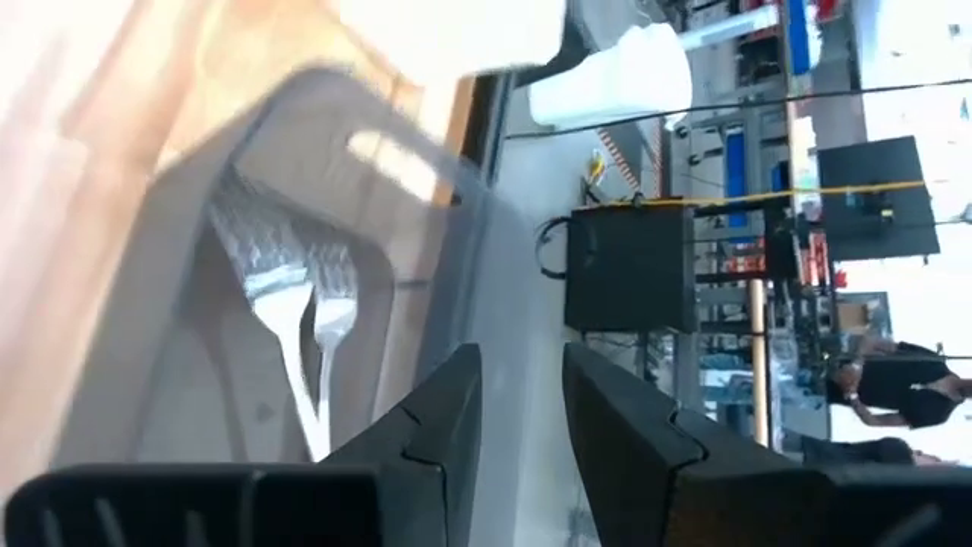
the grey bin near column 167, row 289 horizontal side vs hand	left
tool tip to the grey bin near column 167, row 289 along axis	58 mm
